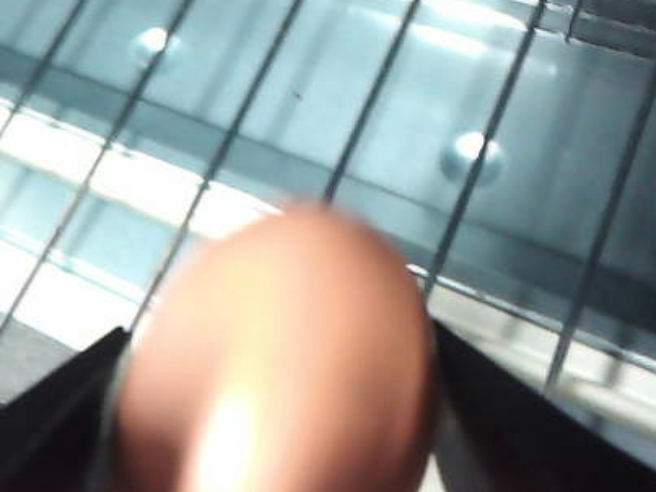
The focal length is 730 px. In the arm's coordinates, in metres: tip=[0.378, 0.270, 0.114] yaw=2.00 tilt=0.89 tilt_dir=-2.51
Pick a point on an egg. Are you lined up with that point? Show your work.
Egg: pixel (277, 396)
Where the gripper would land, going straight down: (279, 346)
Gap right in the image ≈ 0.006 m
Gap up in the image ≈ -0.014 m
Image right, in the arm's axes = (cos(yaw), sin(yaw)) = (cos(2.00), sin(2.00)) = (-0.416, 0.909)
Image up, in the arm's axes = (-sin(yaw), cos(yaw)) = (-0.909, -0.416)
Move = gap right × image right + gap up × image up = 0.006 × (-0.416, 0.909) + (-0.014) × (-0.909, -0.416) = (0.010, 0.011) m
New position = tip + move = (0.378, 0.270) + (0.010, 0.011) = (0.388, 0.281) m
Length of the move = √(0.010² + 0.011²) = 0.015 m
Lined up (within 0.02 m)? 0.015 < 0.02, so yes
